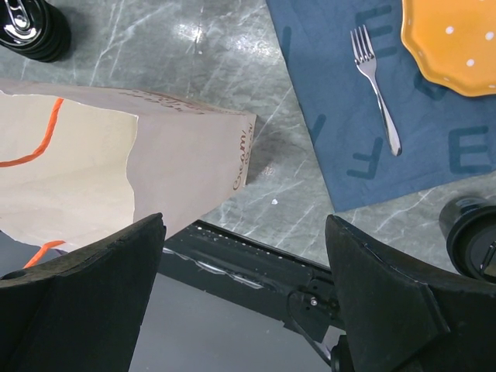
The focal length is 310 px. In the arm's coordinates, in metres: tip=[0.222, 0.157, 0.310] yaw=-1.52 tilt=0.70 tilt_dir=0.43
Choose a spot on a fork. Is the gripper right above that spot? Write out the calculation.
Fork: pixel (366, 61)
Going straight down, the gripper lands at: (315, 151)
Offset right in the image ≈ 0.058 m
Offset up in the image ≈ 0.114 m
Image right, in the arm's axes = (cos(yaw), sin(yaw)) = (cos(-1.52), sin(-1.52)) = (0.051, -0.999)
Image up, in the arm's axes = (-sin(yaw), cos(yaw)) = (0.999, 0.051)
Move = offset right × image right + offset up × image up = 0.058 × (0.051, -0.999) + 0.114 × (0.999, 0.051) = (0.117, -0.052) m
New position = tip + move = (0.222, 0.157) + (0.117, -0.052) = (0.339, 0.105) m
Distance to move = √(0.117² + (-0.052)²) = 0.128 m
Lined up (within 0.02 m)? 0.128 ≥ 0.02, so no
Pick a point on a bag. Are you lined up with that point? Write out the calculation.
Bag: pixel (181, 170)
Going straight down, the gripper lands at: (315, 151)
Offset right in the image ≈ -0.091 m
Offset up in the image ≈ 0.003 m
Image right, in the arm's axes = (cos(yaw), sin(yaw)) = (cos(-1.52), sin(-1.52)) = (0.051, -0.999)
Image up, in the arm's axes = (-sin(yaw), cos(yaw)) = (0.999, 0.051)
Move = offset right × image right + offset up × image up = -0.091 × (0.051, -0.999) + 0.003 × (0.999, 0.051) = (-0.002, 0.091) m
New position = tip + move = (0.222, 0.157) + (-0.002, 0.091) = (0.220, 0.248) m
Distance to move = √((-0.002)² + 0.091²) = 0.091 m
Lined up (within 0.02 m)? 0.091 ≥ 0.02, so no
